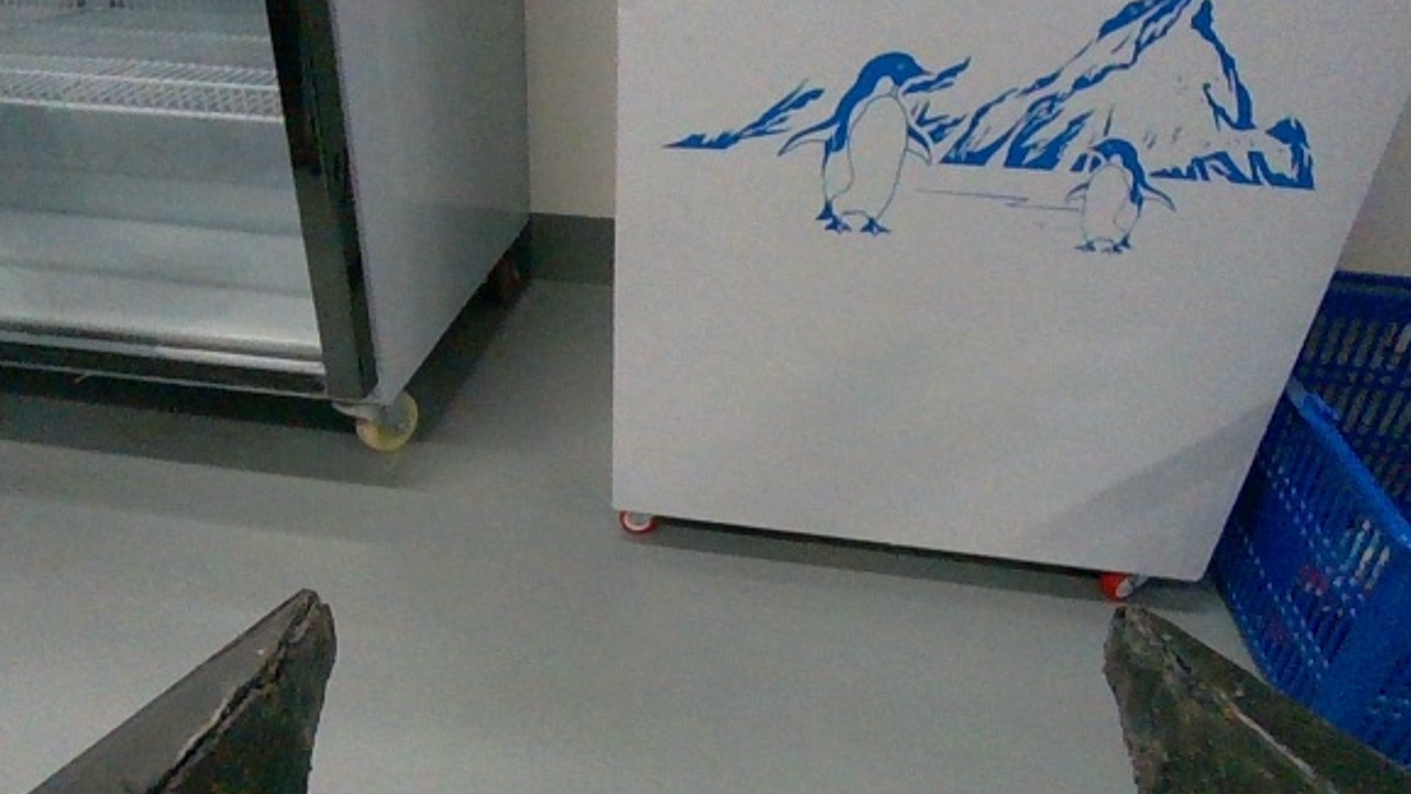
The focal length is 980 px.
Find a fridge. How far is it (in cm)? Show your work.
Location: (1004, 123)
Edge pixels: (619, 194), (1358, 205)
Size in the image = sqrt((1358 - 619)^2 + (205 - 194)^2) = 739 px
Actual size: about 49.7 cm
Depth = focal length * actual size / size in the image = 980 * 49.7 / 739 = 65.9 cm
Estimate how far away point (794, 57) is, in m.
0.653
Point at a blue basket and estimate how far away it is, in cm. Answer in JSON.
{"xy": [1312, 563], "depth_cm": 72.0}
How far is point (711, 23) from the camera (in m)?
0.652
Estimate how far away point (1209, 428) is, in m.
0.742
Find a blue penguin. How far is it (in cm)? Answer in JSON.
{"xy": [867, 135], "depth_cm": 67.0}
